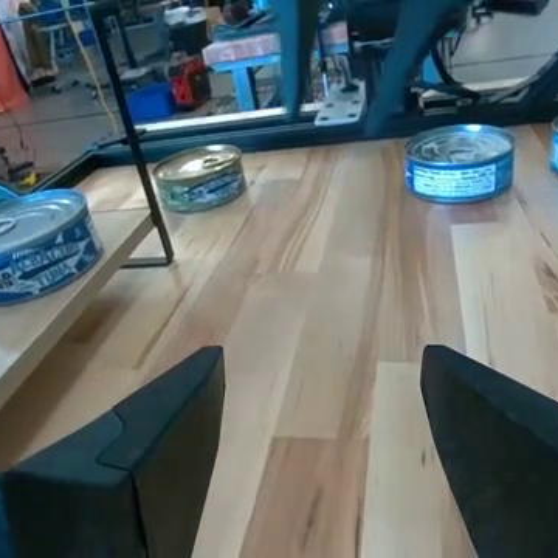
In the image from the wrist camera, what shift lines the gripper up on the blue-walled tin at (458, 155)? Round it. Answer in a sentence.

Jog 12 centimeters to the right and 2 centimeters up.

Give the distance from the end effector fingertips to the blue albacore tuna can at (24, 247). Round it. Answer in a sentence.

The blue albacore tuna can at (24, 247) is 22 centimeters away.

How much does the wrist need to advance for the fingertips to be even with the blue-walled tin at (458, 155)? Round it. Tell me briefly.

Roughly 30 centimeters ahead of the tips.

